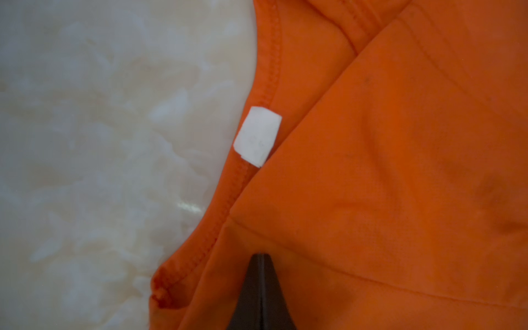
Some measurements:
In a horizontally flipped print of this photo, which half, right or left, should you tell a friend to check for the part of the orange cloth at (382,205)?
Left
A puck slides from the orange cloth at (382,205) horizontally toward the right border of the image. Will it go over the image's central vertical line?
No
